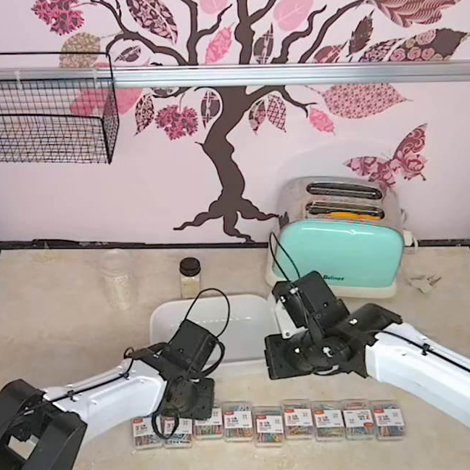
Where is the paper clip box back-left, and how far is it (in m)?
(210, 428), 0.930 m
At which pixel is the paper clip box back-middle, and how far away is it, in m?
(359, 418), 0.932 m
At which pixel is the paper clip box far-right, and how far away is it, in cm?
(298, 413), 93.6 cm
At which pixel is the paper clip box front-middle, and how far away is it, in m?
(182, 436), 0.918 m
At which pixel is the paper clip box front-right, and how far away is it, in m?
(390, 423), 0.925 m
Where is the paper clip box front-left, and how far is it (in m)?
(237, 416), 0.933 m
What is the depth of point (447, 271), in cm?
119.4
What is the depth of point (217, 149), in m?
1.091
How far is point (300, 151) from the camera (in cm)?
109.8
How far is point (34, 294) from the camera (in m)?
1.162
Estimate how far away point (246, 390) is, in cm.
99.5
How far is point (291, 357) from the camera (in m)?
0.766
